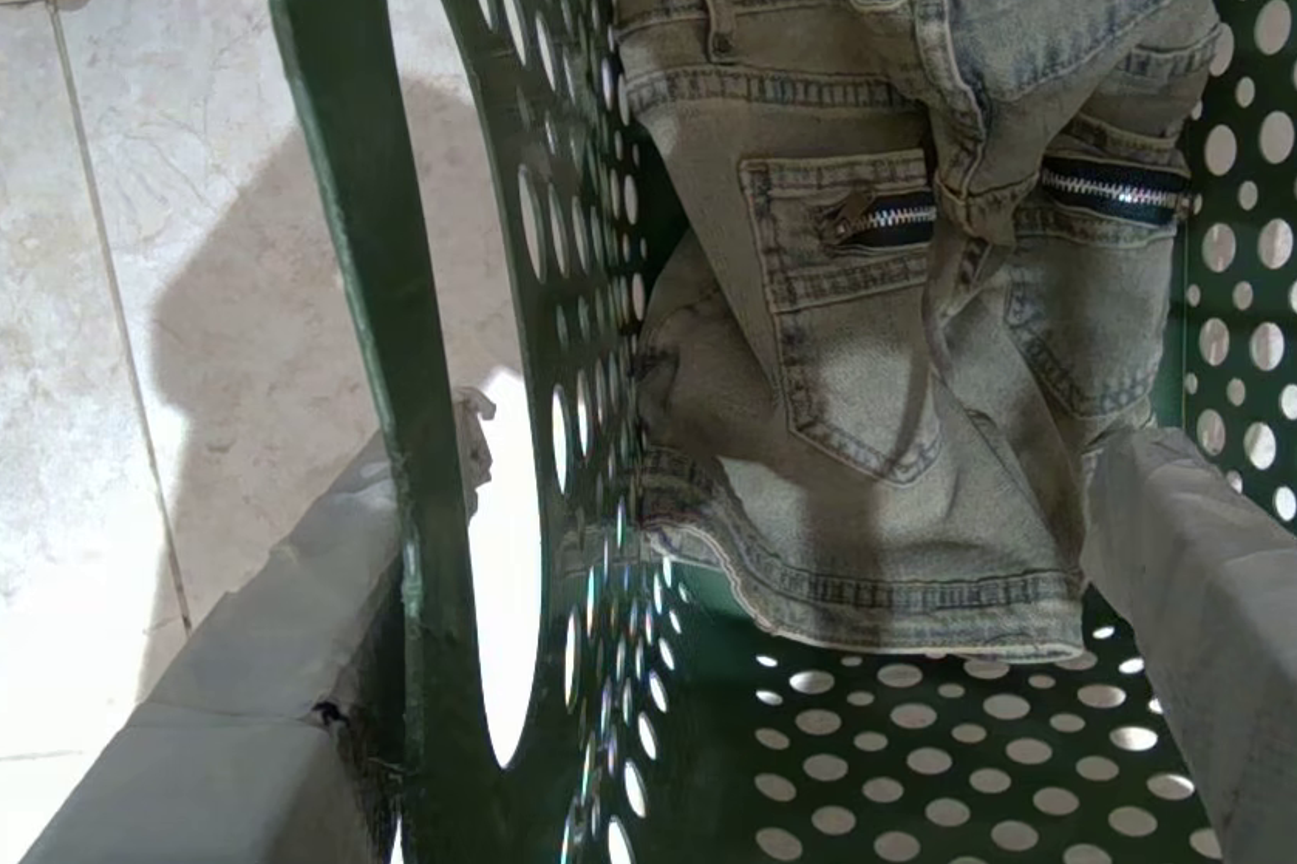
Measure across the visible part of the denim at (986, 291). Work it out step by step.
Actual span ≈ 19.2 cm
Endpoints: (654, 291), (1167, 291)
Apparent span = 1167 - 654 = 513 px
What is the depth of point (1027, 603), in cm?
35.7
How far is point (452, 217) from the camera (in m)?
0.436
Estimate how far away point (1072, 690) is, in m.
0.343
